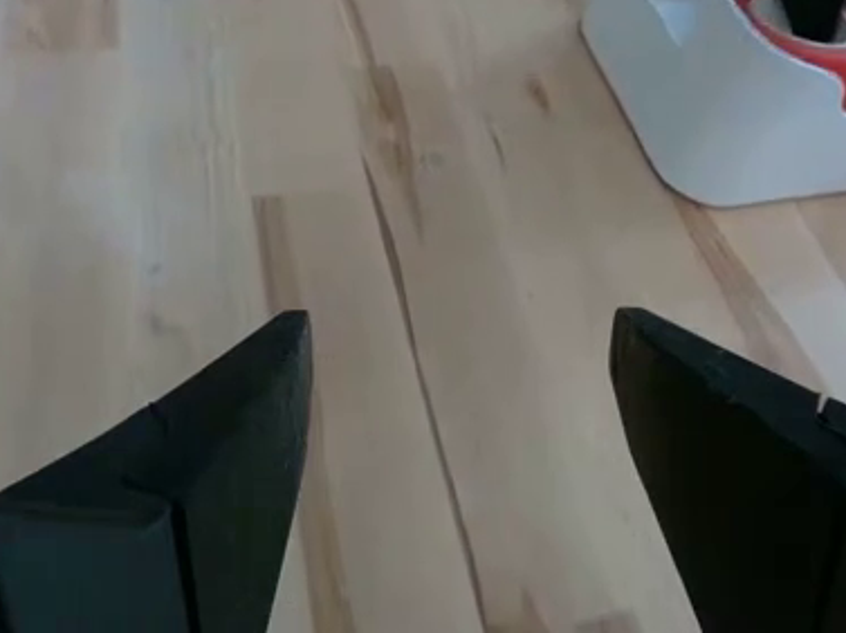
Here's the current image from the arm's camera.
Which horizontal direction in the frame should the gripper slide to line up with the white bin @ <752, 138>?
right

If the gripper moves 4in forward, will its fingertips overshoot the white bin @ <752, 138>? True or false?
false

